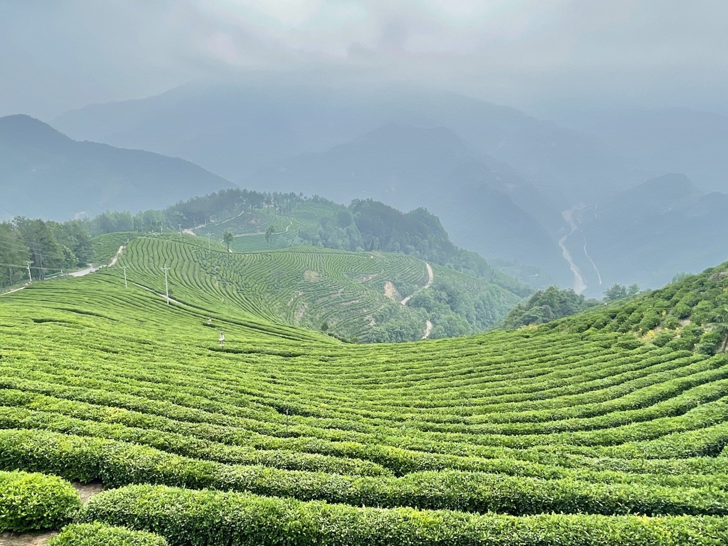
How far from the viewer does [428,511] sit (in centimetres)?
1079

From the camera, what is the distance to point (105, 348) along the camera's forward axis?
84.2ft

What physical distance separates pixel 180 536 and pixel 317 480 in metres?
3.95

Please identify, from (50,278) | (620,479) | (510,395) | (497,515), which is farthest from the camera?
(50,278)

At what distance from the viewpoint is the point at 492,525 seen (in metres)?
10.5

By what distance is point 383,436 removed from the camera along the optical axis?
55.6 ft

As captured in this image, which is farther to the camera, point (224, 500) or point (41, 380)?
point (41, 380)

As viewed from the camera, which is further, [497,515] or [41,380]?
[41,380]

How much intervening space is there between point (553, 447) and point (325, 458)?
9.63 metres

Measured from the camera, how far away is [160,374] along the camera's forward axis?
21.0 metres

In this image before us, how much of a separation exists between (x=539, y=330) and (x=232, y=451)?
3685 centimetres

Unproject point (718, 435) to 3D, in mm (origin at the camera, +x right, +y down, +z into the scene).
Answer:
(13565, 6312, 18109)

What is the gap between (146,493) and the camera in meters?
9.72

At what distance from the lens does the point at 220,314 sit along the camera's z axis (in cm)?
5951

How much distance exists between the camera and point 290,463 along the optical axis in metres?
13.0

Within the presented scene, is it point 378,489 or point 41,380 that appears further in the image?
point 41,380

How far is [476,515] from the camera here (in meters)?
10.8

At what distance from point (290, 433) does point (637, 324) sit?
32.1m

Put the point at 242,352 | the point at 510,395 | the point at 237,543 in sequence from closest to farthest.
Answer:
the point at 237,543, the point at 510,395, the point at 242,352

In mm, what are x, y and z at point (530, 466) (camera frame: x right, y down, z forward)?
(5418, 6547, 14852)

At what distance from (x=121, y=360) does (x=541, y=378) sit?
26.6 metres

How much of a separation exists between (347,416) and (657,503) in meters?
11.6

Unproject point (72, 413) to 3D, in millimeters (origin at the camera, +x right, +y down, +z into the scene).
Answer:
(-11053, 5281, 13945)
